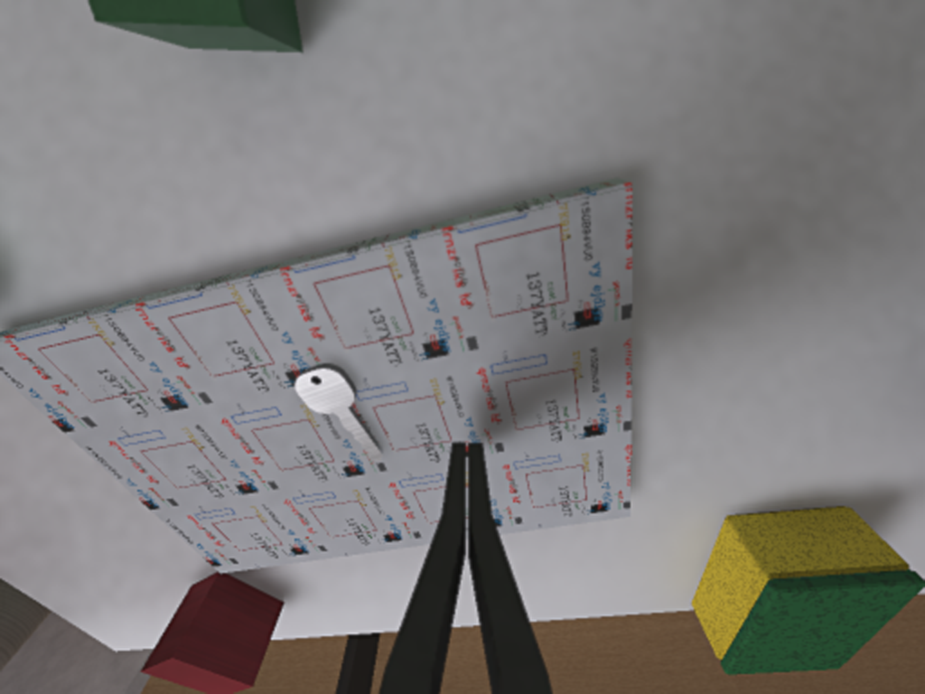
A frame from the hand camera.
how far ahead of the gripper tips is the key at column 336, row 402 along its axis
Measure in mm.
Roughly 12 mm.
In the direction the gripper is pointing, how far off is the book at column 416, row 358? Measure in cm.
Roughly 1.6 cm.
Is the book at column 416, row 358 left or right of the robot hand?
Left.
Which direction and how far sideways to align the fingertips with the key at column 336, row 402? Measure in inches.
Left: 1.9 in.
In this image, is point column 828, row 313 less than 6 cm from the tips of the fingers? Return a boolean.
False
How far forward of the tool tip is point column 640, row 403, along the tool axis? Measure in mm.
Roughly 29 mm.
